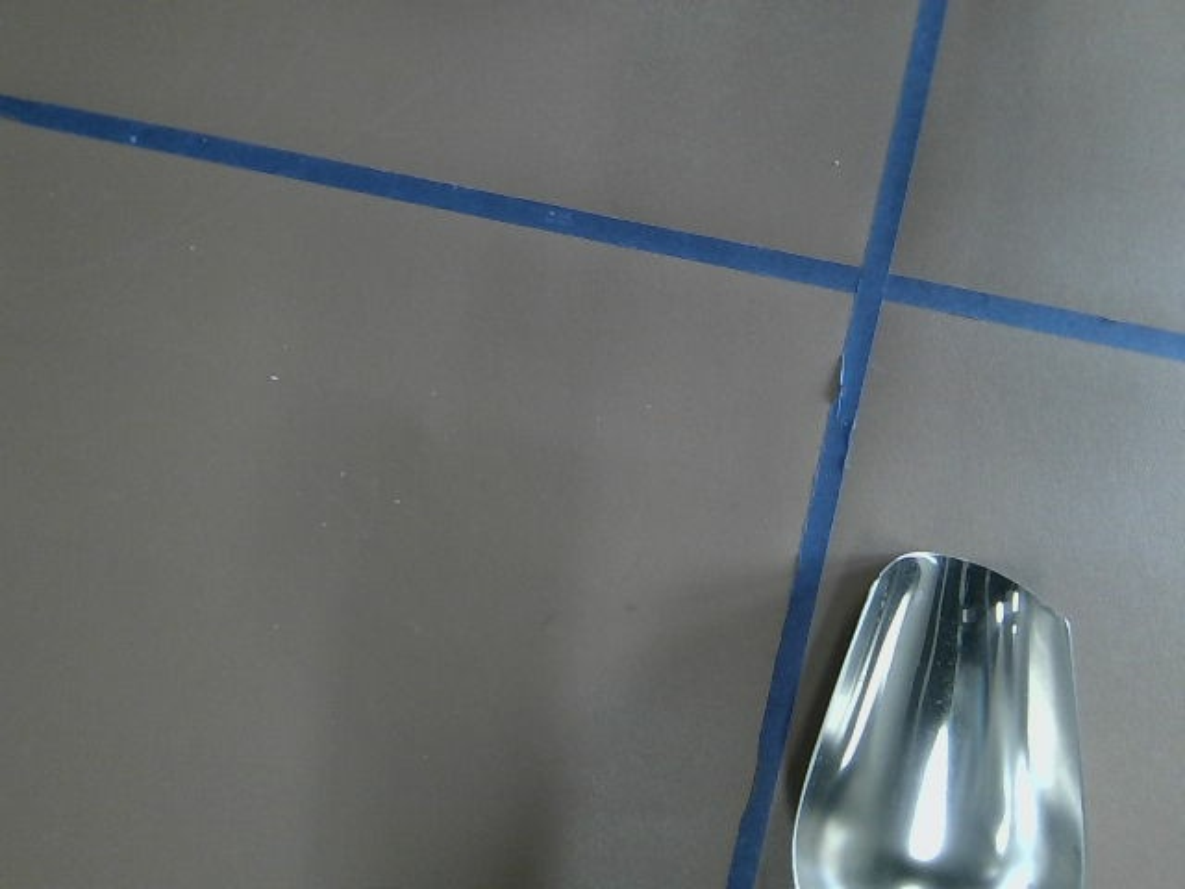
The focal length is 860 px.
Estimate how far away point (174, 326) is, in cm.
32.8
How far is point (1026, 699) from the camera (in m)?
0.31
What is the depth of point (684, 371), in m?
0.32
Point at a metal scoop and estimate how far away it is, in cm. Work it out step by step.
Position in the image: (945, 778)
Edge pixels: (824, 720), (1076, 720)
Apparent size = 1076 - 824 = 252 px
Physical size ≈ 9.1 cm
Distance = focal length · physical size / apparent size = 860 · 9.1 / 252 = 31.1 cm
